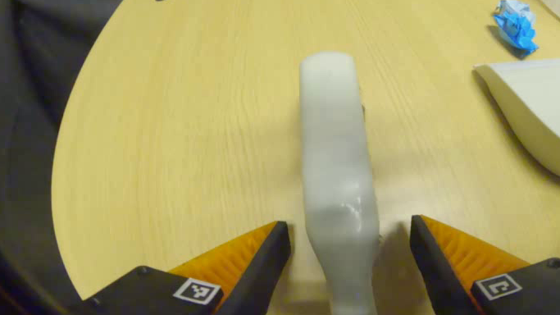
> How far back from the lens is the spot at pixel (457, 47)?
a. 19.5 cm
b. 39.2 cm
a
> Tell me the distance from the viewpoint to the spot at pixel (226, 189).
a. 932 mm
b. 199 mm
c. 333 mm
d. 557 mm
b
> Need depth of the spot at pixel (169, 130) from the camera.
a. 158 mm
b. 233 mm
b
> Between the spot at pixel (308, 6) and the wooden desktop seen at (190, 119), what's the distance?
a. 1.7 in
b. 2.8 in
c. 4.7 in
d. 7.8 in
d
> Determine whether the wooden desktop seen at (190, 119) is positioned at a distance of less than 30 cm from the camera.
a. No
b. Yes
b
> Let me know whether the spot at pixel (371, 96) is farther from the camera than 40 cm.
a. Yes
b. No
b
